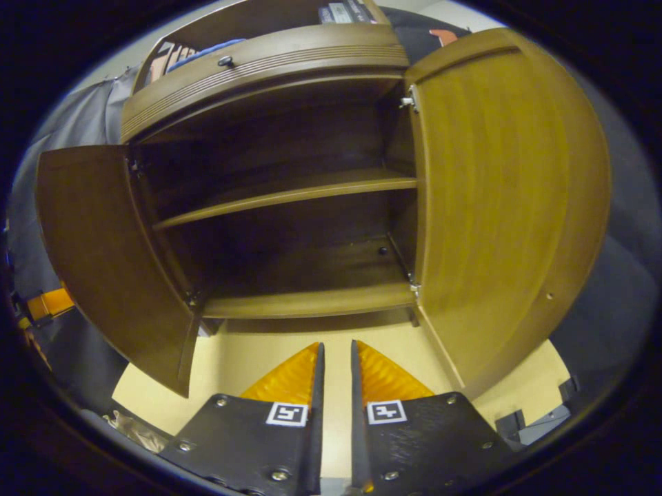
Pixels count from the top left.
Q: Which is further into the scene, the surface at (198, 399) or the cabinet at pixel (300, 227)?
A: the cabinet at pixel (300, 227)
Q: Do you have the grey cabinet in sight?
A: nope
